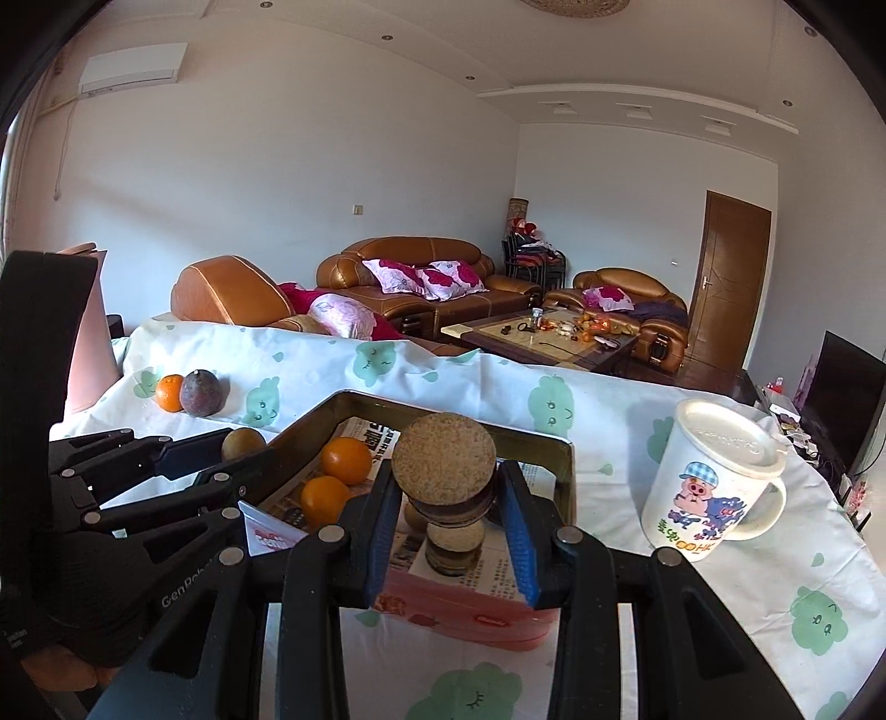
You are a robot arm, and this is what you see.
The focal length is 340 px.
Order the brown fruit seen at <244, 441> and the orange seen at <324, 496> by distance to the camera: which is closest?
brown fruit

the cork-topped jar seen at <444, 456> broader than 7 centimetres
No

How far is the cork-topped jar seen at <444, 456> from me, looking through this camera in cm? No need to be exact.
11

